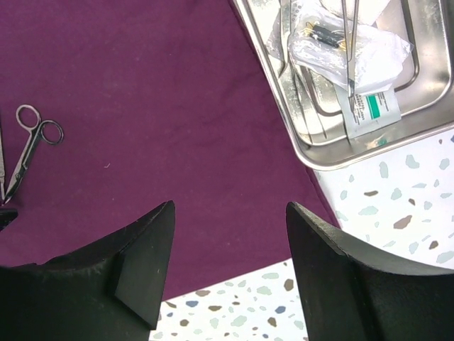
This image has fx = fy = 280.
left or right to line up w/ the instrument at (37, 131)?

The instrument at (37, 131)? left.

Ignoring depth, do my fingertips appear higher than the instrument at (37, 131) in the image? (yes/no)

No.

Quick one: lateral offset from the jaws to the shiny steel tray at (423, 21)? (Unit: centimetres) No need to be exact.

16 centimetres right or so.

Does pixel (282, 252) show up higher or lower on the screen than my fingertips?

Pixel (282, 252) is lower in the picture.

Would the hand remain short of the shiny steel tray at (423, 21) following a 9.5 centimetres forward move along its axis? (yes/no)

yes

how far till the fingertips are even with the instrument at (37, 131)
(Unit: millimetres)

144 millimetres forward.

